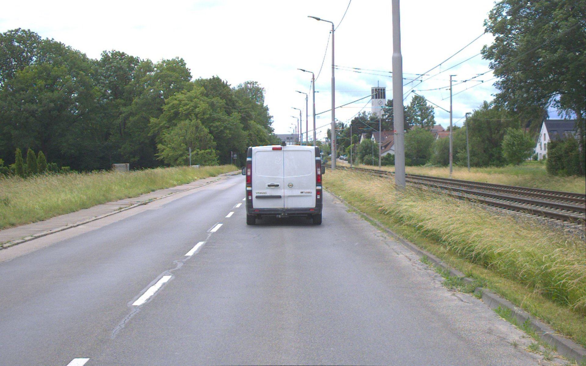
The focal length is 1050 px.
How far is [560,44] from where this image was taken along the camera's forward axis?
200 ft

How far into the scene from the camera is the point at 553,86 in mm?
64032

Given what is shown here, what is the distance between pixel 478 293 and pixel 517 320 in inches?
82.3

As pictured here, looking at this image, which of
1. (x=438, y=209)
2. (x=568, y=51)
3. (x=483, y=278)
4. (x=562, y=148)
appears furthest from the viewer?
(x=562, y=148)

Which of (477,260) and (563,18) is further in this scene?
(563,18)

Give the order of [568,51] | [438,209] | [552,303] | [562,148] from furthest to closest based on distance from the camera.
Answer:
[562,148] → [568,51] → [438,209] → [552,303]

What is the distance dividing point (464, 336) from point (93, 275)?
22.3 ft

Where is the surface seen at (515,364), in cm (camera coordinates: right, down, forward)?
(170, 140, 794)

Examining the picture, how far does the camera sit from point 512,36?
64825 mm

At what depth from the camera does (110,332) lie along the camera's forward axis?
937cm

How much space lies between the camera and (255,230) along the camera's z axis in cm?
2312

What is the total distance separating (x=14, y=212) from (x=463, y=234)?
14.8 meters

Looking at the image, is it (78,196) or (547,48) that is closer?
(78,196)

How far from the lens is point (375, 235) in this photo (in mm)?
21390

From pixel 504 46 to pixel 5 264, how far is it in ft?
177

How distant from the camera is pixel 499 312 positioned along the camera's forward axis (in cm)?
1068

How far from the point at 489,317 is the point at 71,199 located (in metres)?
23.9

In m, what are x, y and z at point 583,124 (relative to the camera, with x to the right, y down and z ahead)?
(20.04, -3.75, 71.67)

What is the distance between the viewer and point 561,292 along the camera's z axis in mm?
10464

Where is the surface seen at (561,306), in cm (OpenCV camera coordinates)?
(269, 125, 1038)

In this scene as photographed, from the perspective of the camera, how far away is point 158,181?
55252 millimetres

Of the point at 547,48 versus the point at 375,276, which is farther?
the point at 547,48

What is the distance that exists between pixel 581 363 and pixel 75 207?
25641 mm
